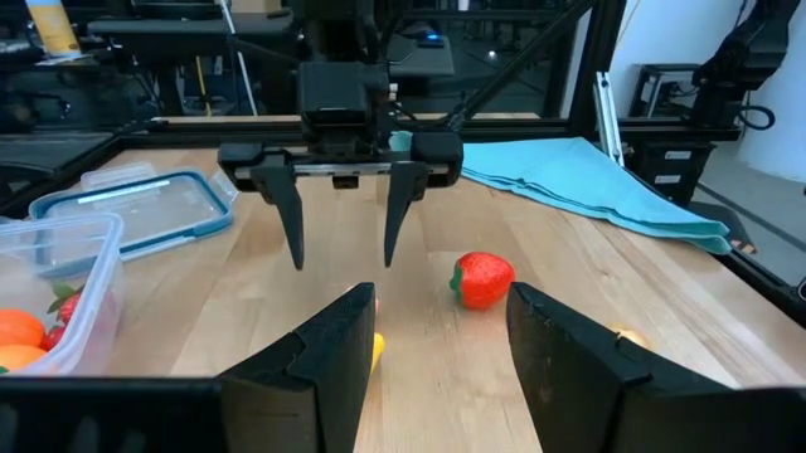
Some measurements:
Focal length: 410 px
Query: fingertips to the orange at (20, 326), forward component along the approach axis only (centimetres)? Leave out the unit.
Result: 11.8
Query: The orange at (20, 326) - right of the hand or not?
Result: no
